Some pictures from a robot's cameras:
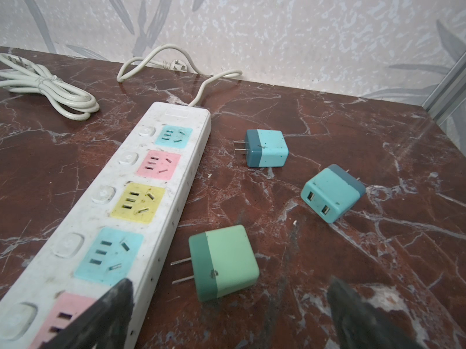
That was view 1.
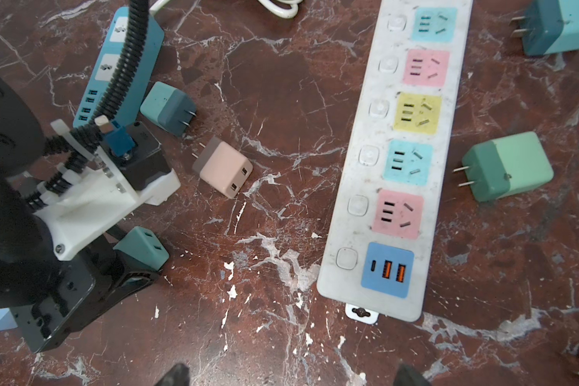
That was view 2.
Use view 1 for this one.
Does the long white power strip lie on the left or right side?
Left.
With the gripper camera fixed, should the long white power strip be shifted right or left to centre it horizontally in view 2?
Left.
